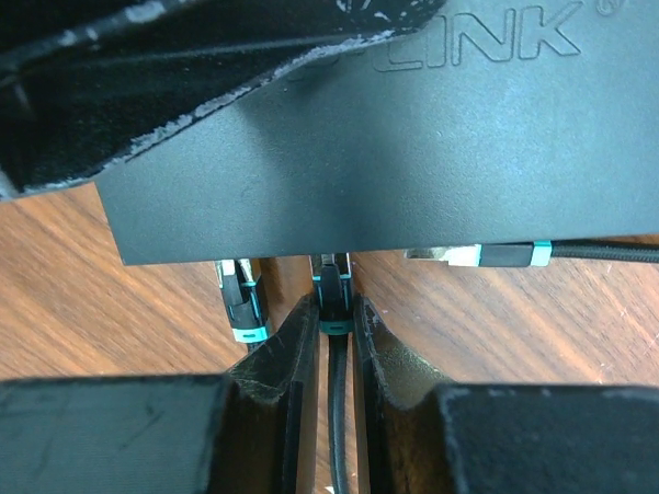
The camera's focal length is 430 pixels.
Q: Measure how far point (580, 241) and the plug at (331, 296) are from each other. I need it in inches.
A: 3.1
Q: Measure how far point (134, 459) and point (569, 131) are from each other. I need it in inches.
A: 4.0
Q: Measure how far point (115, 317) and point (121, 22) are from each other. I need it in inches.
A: 5.7
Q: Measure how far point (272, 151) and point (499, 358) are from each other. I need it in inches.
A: 4.4
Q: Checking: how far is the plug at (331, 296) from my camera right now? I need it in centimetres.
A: 13.5
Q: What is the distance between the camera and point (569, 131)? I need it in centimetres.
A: 9.5
